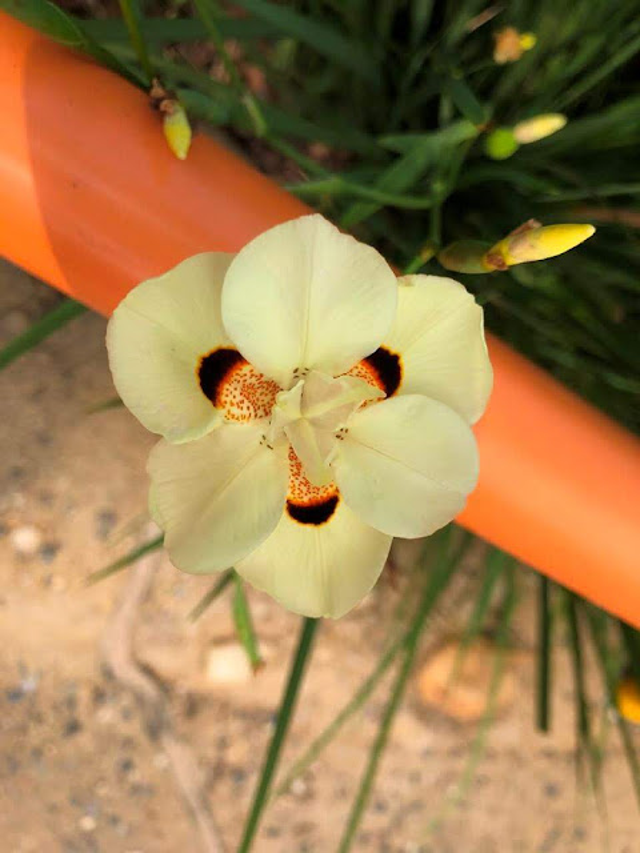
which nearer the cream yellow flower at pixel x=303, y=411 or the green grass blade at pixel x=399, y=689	The cream yellow flower
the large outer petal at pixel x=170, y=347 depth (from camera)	18 cm
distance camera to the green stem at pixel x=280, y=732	24 cm
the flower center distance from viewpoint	18 cm
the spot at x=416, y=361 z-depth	18 cm
